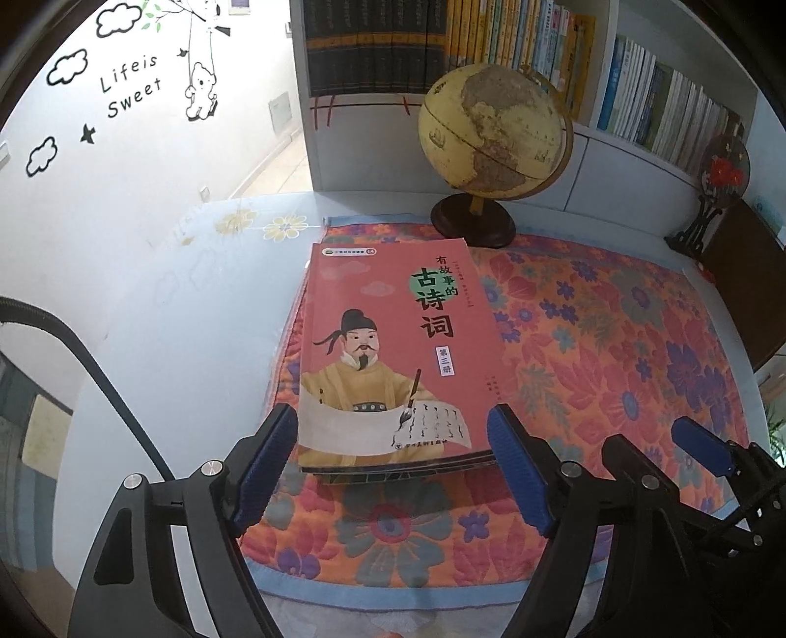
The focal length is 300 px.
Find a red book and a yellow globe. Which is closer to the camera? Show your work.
Red book: at (402, 371), depth ≈ 22.9 cm
Yellow globe: at (490, 129), depth ≈ 25.5 cm
Compare the depths: 22.9 < 25.5
Closer: red book
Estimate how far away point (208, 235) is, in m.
0.463
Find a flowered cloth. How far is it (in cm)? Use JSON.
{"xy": [612, 344], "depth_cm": 30.8}
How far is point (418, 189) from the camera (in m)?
0.513
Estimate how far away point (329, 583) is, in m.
0.174
